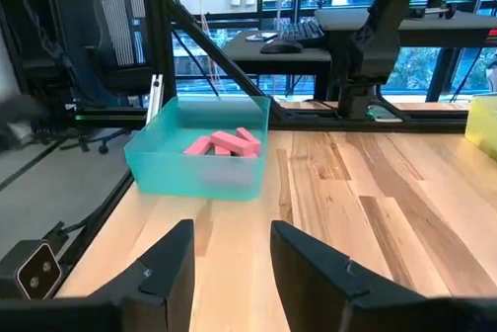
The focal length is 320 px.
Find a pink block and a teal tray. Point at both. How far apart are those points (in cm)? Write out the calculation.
Pink block: pixel (222, 138), depth: about 52.7 cm
Teal tray: pixel (172, 173), depth: about 41.7 cm
Offset across the image: about 9.1 cm
Depth offset = 52.7 - 41.7 = 11.0 cm
Total distance = sqrt(offset across the image^2 + depth offset^2) = sqrt(9.1^2 + 11.0^2) = 14.3 cm
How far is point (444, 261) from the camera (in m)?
0.316
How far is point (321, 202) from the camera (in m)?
0.412
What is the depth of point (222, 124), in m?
0.615
